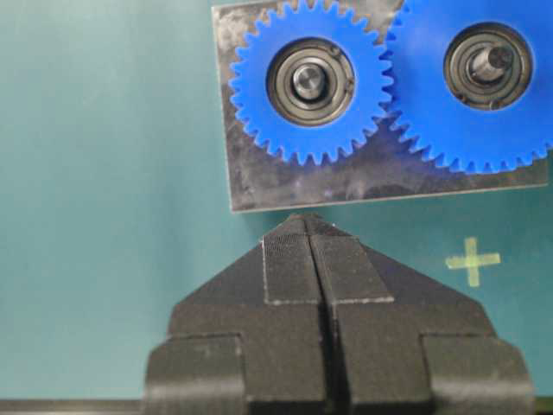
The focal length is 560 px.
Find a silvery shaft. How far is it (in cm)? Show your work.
Location: (308, 79)
Edge pixels: (309, 64), (309, 99)
Size in pixels = 99 − 64 = 35 px
True size ≈ 1.3 cm
Depth = focal length × true size / size in pixels = 560 × 1.3 / 35 = 20.8 cm
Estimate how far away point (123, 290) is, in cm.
30.0
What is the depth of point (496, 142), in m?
0.217
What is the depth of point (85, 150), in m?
0.297
